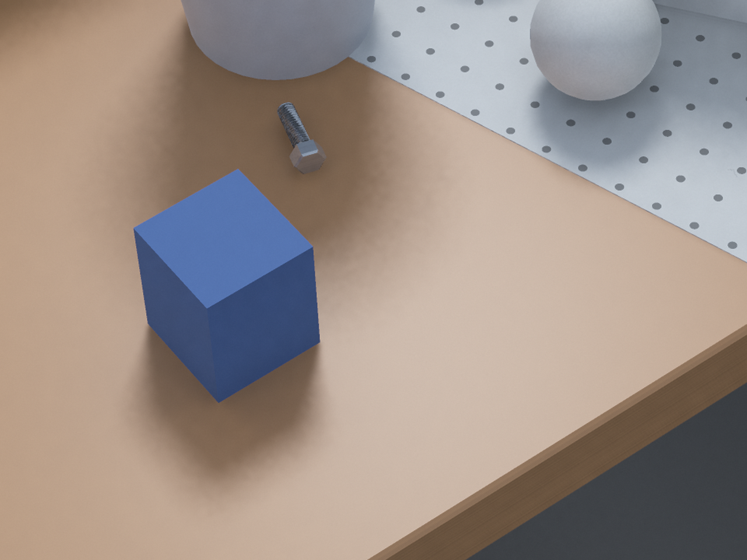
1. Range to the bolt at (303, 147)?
871 millimetres
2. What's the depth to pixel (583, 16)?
861 millimetres
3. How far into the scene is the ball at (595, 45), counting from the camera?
861 millimetres
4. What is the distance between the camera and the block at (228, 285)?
792 millimetres
